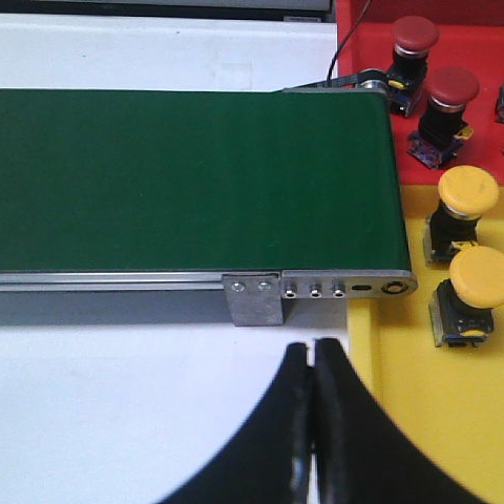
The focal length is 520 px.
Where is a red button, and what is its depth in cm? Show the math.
Location: (416, 34)
Edges: (393, 34), (438, 34)
Span in pixels = 438 - 393 = 45 px
Physical span ≈ 3.5 cm
Depth = focal length · physical span / span in pixels = 520 · 3.5 / 45 = 40.4 cm
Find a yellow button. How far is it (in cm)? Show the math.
Location: (484, 277)
Edges: (469, 248), (498, 305)
Span in pixels = √((498 - 469)² + (305 - 248)²) = 64 px
Physical span ≈ 3.6 cm
Depth = focal length · physical span / span in pixels = 520 · 3.6 / 64 = 29.2 cm
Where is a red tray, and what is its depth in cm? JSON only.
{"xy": [481, 32], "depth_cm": 53.1}
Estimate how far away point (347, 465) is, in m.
0.069
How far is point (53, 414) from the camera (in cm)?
32.0
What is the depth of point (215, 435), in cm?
31.6
